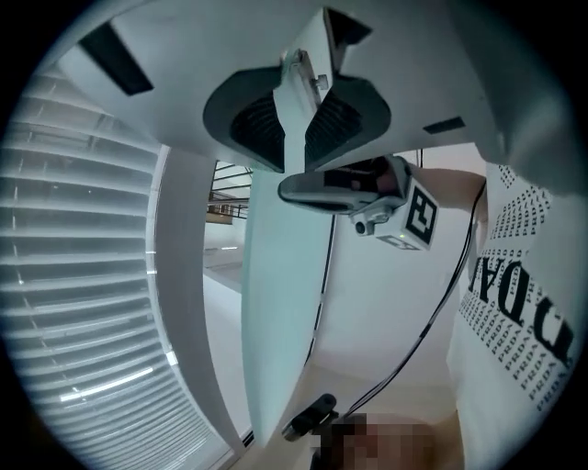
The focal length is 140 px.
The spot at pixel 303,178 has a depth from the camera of 14.2 centimeters.
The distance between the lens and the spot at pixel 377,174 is 13.9 centimeters.
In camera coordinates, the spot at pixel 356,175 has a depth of 14.0 centimeters.
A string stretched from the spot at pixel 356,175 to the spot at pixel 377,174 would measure 2.8 centimeters.
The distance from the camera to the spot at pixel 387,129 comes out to 4.5 centimeters.
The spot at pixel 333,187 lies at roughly 13.9 centimeters from the camera.
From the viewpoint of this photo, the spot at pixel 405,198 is 12.9 centimeters away.
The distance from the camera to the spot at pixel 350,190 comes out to 13.8 centimeters.
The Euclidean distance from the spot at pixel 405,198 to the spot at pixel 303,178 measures 11.9 centimeters.
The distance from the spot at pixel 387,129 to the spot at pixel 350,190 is 9.4 centimeters.
